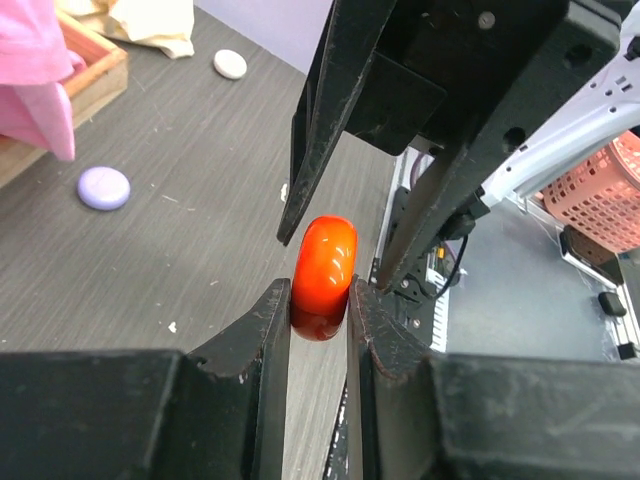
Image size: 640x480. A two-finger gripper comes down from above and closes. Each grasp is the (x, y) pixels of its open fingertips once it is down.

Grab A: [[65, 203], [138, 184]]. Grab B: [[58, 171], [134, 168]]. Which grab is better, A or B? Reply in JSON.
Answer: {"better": "A", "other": "slips"}

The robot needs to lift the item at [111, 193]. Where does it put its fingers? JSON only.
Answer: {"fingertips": [[65, 190], [140, 195]]}

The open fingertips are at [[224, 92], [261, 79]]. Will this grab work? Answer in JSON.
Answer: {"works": false, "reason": "misses"}

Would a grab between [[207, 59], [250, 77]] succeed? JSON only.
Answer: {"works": true}

